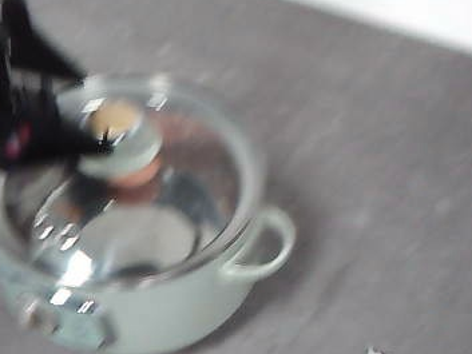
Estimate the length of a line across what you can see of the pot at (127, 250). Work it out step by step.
True size ≈ 24.7 cm
Edges: (24, 326), (230, 120)
Size in pixels = sqrt((230 - 24)^2 + (326 - 120)^2) = 291 px
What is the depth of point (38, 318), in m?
0.476
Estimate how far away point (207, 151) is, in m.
0.555
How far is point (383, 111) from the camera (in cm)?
71.7
